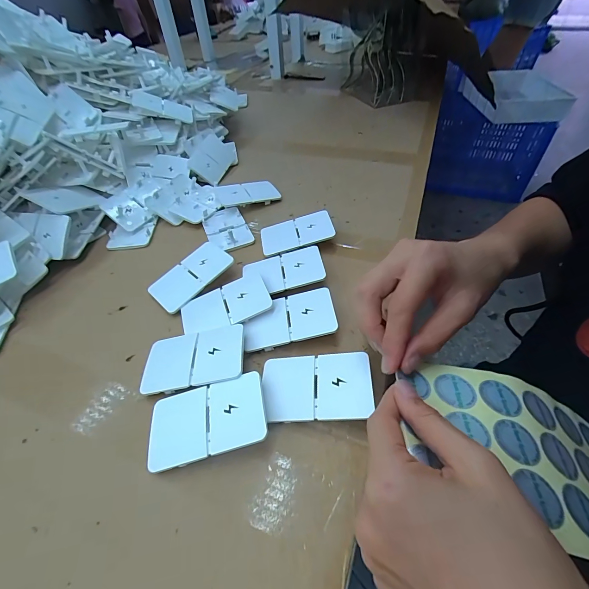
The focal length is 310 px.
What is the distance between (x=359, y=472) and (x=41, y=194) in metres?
0.45

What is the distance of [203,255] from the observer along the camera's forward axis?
0.34m

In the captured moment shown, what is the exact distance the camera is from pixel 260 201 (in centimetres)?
42.8

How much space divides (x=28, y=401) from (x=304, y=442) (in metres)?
0.24

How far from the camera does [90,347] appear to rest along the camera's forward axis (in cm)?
29.9

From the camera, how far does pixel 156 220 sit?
0.42m

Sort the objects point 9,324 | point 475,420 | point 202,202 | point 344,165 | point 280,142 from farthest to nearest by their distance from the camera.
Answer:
point 280,142, point 344,165, point 202,202, point 9,324, point 475,420

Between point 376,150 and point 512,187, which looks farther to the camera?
point 512,187

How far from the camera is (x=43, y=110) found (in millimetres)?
419

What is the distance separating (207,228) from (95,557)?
1.081ft

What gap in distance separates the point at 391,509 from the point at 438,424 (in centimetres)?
5.4

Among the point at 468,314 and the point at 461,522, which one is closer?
the point at 461,522

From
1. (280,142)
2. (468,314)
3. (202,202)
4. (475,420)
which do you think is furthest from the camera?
(280,142)

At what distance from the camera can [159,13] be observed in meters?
0.82

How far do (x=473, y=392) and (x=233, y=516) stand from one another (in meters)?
0.18

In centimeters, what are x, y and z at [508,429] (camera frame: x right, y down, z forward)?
(13.0, 8.2, 18.8)

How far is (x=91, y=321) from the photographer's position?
1.045ft

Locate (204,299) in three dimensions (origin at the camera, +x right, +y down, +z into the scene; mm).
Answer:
(-91, 5, 313)

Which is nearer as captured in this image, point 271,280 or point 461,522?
point 461,522

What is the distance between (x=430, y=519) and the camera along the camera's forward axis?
12.2 cm

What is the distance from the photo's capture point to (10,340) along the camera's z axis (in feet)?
1.00

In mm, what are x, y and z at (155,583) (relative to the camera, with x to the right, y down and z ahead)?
(-82, 169, 180)

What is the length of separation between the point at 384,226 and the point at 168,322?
0.936 ft
